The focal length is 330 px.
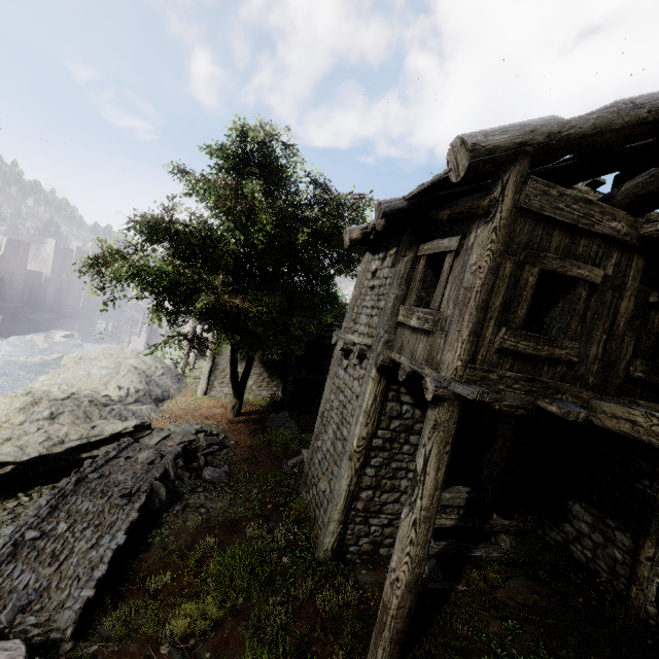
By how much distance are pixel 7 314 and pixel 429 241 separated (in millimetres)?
64992

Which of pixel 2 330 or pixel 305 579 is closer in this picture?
pixel 305 579

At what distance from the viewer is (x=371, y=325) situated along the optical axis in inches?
300

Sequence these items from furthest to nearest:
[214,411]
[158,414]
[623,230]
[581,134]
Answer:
[214,411]
[158,414]
[623,230]
[581,134]

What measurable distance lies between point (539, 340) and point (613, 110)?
3.29 metres

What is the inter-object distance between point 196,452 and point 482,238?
1178 cm

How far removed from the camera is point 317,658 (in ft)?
15.6

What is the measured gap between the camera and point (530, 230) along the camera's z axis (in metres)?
4.60

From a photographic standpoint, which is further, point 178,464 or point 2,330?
point 2,330

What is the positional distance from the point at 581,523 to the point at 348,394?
18.1ft

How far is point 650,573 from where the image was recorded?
18.5 feet

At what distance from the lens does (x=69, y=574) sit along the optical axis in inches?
230

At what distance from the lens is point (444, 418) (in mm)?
4508

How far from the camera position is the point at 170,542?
7254 millimetres

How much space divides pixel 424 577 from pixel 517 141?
7364mm

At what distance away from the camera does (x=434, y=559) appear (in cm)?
642

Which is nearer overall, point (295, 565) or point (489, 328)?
point (489, 328)

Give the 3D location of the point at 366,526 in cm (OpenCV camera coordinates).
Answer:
(75, 407, 680)

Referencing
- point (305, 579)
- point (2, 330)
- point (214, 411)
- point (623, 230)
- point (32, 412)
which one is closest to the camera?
point (623, 230)

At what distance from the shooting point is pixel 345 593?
19.5 ft

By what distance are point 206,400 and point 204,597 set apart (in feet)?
51.7

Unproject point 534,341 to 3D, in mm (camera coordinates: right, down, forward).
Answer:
(2966, 171, 4758)

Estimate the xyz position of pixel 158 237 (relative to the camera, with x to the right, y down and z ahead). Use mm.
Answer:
(-6211, -3339, 11938)
